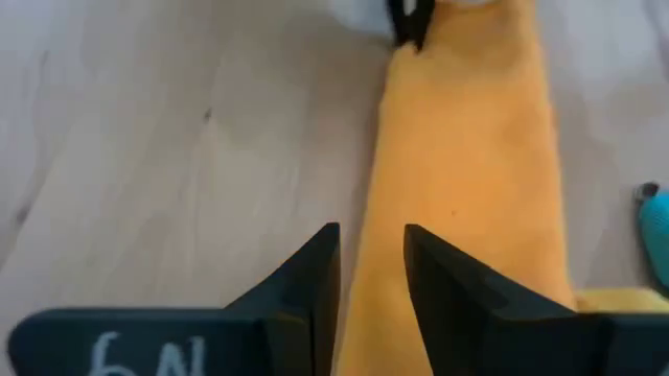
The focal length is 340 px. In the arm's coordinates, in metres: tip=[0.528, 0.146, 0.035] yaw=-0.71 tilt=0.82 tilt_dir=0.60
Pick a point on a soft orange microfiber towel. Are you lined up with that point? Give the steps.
Soft orange microfiber towel: at (465, 175)
Going straight down, the gripper lands at: (337, 269)
Gap right in the image ≈ 0.059 m
Gap up in the image ≈ 0.045 m
Image right, in the arm's axes = (cos(yaw), sin(yaw)) = (cos(-0.71), sin(-0.71)) = (0.758, -0.652)
Image up, in the arm's axes = (-sin(yaw), cos(yaw)) = (0.652, 0.758)
Move = gap right × image right + gap up × image up = 0.059 × (0.758, -0.652) + 0.045 × (0.652, 0.758) = (0.074, -0.004) m
Target = tip + move = (0.528, 0.146) + (0.074, -0.004) = (0.602, 0.142) m
Length of the move = √(0.074² + (-0.004)²) = 0.074 m
Lined up (within 0.02 m)? 0.074 ≥ 0.02, so no
